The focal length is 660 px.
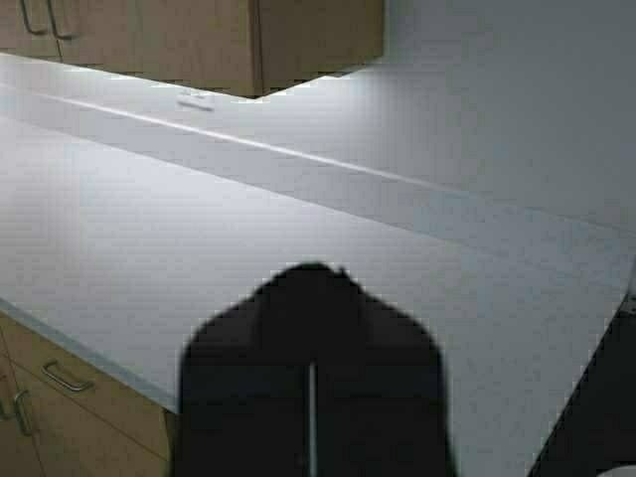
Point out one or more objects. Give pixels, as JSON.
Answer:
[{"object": "white counter", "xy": [148, 247]}]

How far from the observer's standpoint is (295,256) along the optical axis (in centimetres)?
113.2
